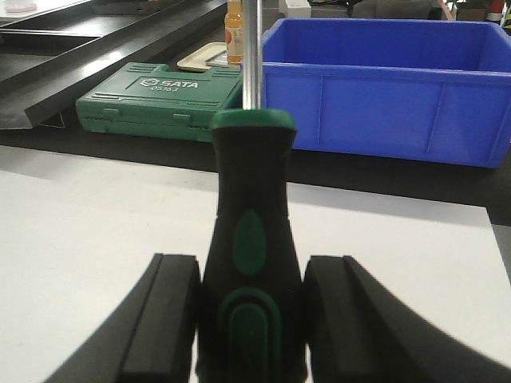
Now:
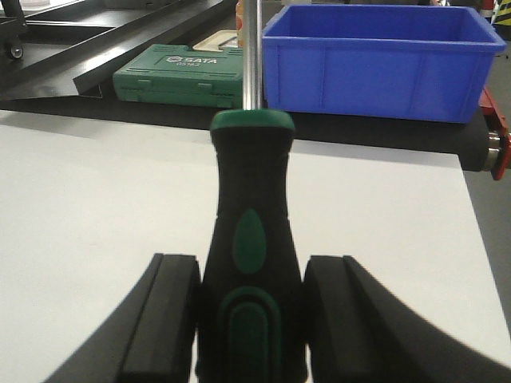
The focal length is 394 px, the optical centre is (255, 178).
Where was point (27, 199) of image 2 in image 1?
out of view
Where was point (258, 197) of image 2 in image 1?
moved
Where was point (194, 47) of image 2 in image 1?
[178, 63]
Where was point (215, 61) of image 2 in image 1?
[196, 84]
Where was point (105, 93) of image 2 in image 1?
[69, 122]
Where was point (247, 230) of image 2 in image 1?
moved
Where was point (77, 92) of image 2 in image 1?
[30, 126]
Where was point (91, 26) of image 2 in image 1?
[73, 36]
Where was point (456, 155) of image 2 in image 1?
[484, 209]
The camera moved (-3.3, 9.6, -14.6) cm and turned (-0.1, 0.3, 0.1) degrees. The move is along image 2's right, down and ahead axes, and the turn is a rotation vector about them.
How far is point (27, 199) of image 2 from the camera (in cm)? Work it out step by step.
In image 1: out of view, so can't triangulate
Estimated depth ≈ 74.3 cm
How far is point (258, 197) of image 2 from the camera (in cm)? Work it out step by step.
In image 1: it moved, so can't triangulate
Estimated depth ≈ 10.4 cm
